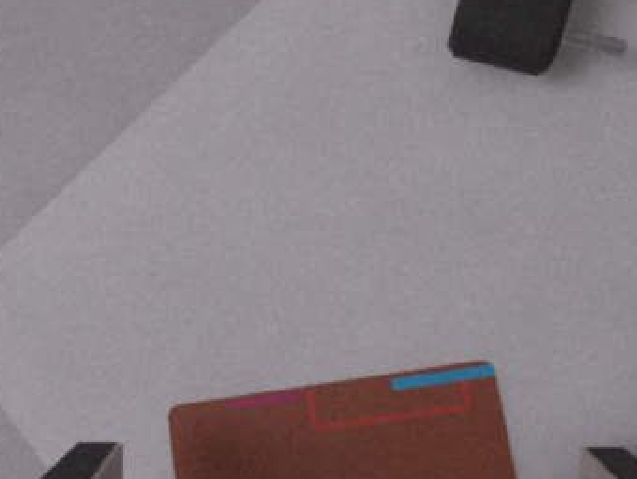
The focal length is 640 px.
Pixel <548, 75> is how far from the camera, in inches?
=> 6.5
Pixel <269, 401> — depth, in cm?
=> 17.1
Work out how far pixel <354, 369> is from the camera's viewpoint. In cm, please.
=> 16.9
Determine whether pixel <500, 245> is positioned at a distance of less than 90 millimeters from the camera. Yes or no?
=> no
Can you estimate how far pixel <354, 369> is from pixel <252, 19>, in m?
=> 0.100
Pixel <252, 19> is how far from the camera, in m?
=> 0.178
